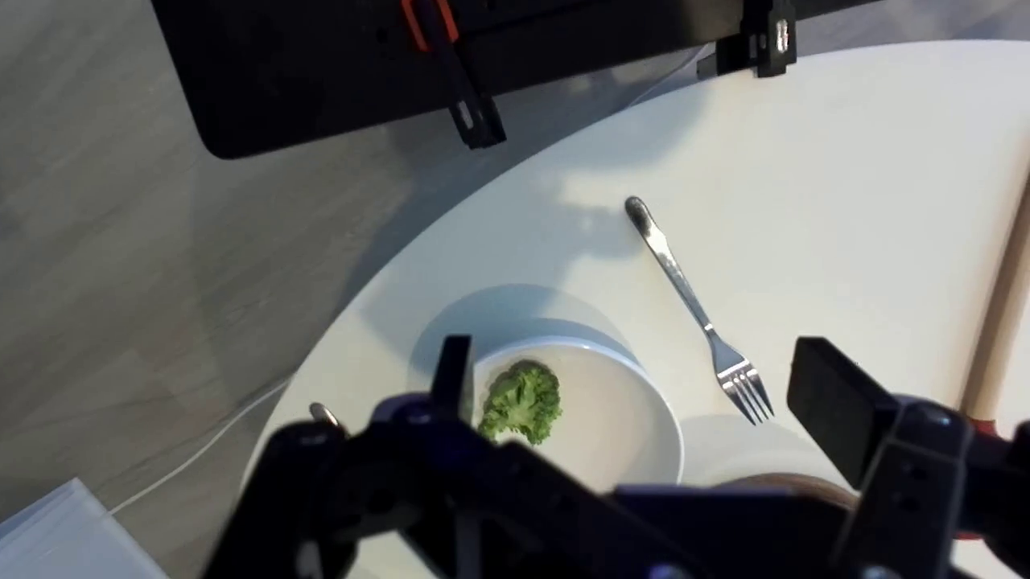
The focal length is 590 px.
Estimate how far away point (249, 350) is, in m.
1.287
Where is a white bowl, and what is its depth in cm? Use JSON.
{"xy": [613, 445], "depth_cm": 46.3}
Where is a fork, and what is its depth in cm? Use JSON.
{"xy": [738, 379], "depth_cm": 44.9}
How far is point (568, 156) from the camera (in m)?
0.417
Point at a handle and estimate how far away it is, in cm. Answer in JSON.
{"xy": [638, 211], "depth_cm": 41.9}
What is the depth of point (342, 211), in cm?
119.5
